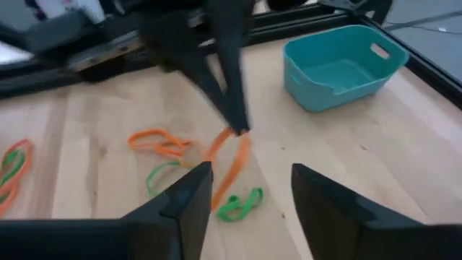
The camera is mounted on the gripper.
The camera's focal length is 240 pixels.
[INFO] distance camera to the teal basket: 38 cm
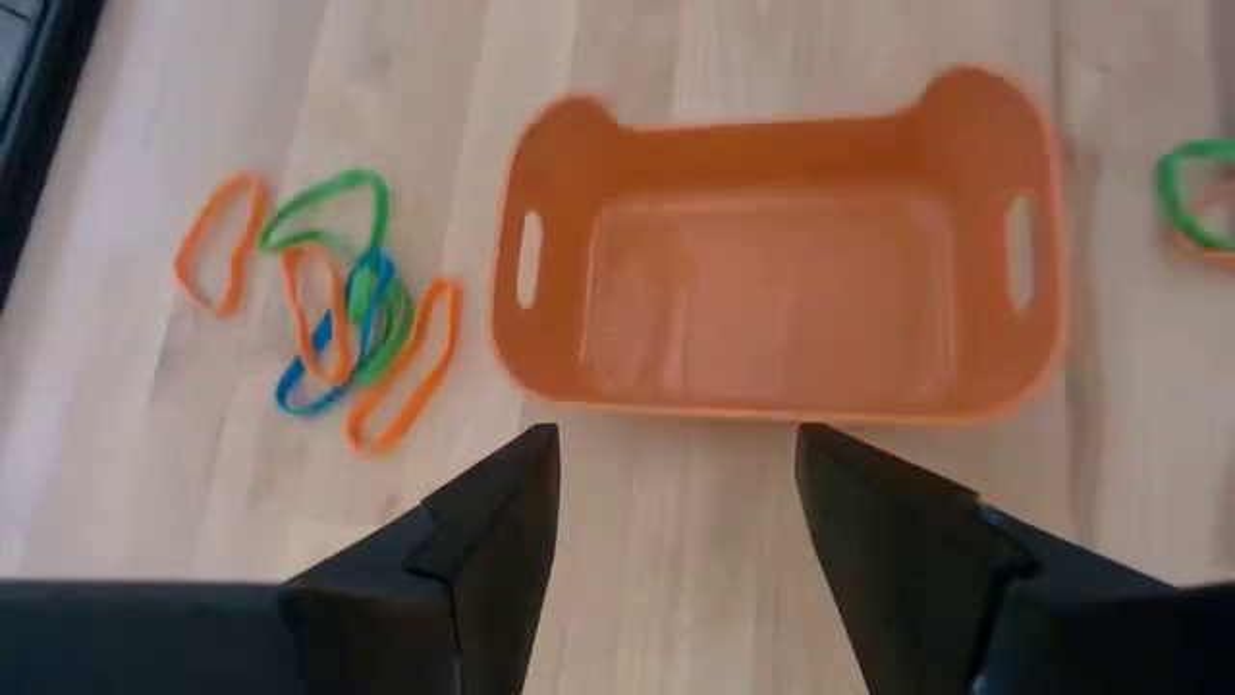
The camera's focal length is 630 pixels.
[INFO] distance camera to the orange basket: 23 cm
